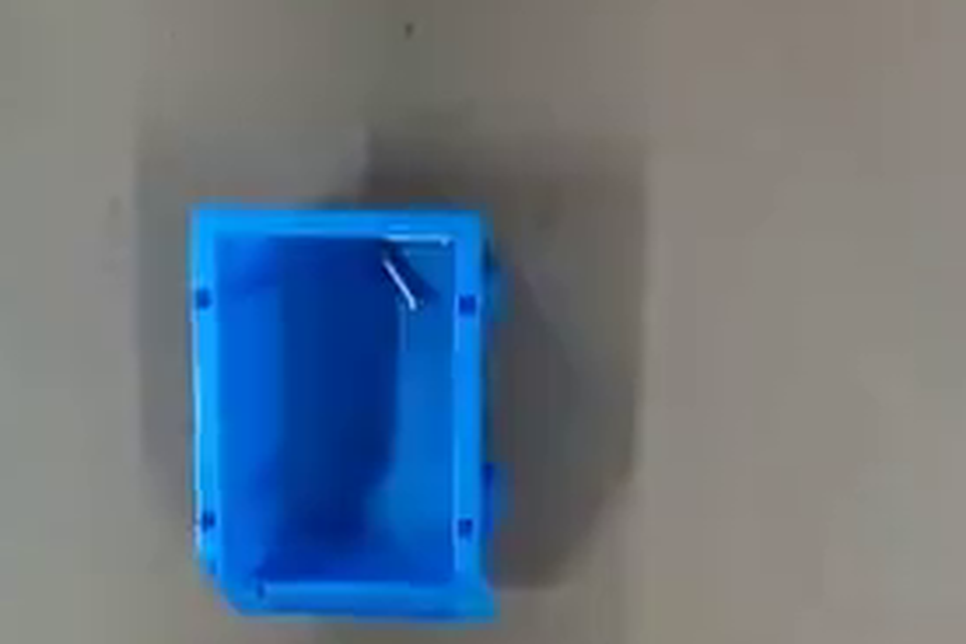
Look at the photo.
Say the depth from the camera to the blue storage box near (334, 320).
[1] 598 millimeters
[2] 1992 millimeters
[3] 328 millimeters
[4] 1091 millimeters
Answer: 1
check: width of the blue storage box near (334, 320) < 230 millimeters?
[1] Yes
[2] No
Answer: 1
